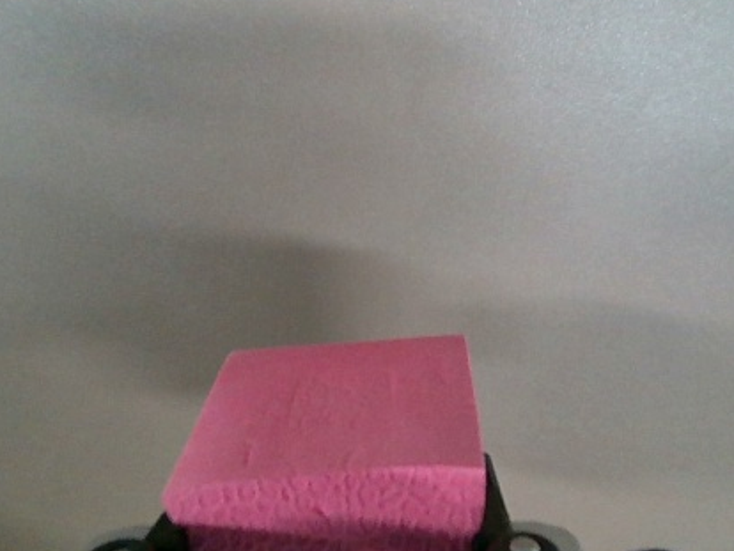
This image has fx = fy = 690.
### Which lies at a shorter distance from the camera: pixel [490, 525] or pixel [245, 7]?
pixel [490, 525]

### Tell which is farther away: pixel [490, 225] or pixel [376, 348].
pixel [490, 225]

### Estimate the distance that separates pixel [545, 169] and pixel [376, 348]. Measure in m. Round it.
0.11 metres

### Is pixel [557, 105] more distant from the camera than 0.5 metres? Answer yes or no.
no

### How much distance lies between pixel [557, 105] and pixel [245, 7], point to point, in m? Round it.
0.11 metres

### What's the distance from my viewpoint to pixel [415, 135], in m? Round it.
0.24 metres

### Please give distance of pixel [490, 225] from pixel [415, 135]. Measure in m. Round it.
0.04 metres

